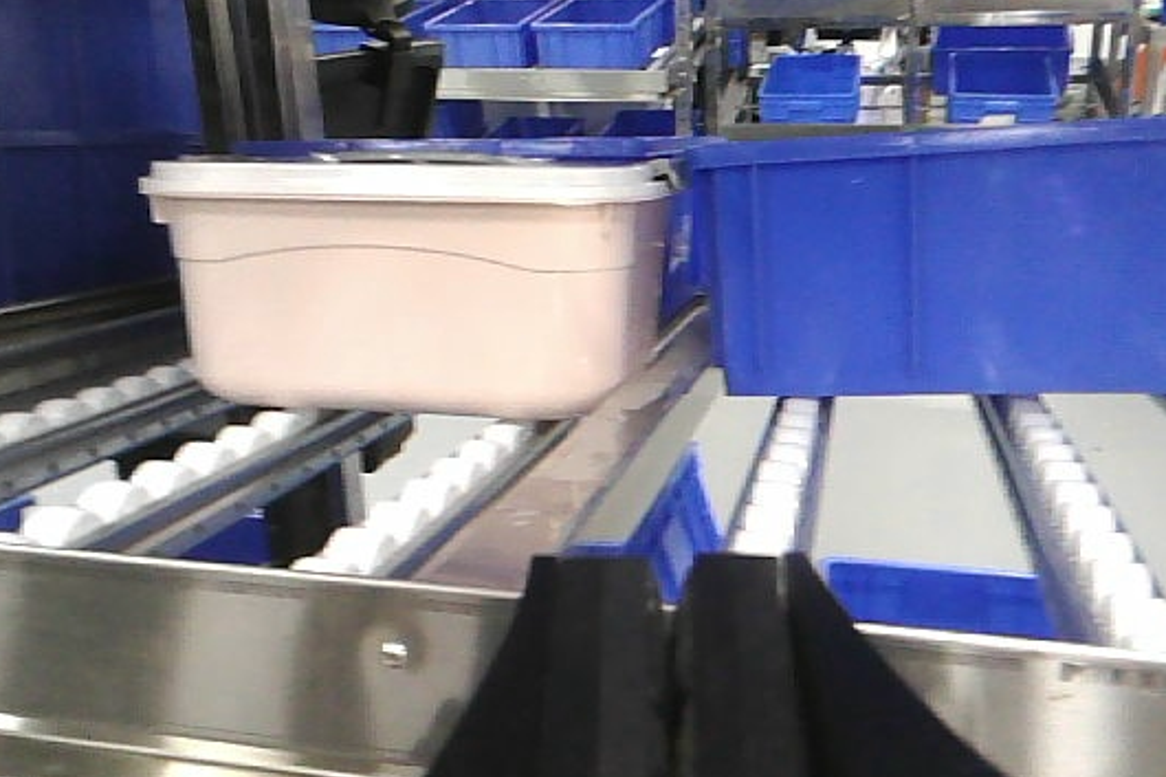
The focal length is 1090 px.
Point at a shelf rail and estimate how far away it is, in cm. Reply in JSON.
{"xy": [221, 668], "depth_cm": 39.7}
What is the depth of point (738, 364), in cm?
71.9
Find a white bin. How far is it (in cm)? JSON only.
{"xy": [419, 282], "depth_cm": 64.4}
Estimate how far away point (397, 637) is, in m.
0.38
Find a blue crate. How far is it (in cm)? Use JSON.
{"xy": [1032, 247], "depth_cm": 66.8}
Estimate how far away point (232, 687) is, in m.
0.40
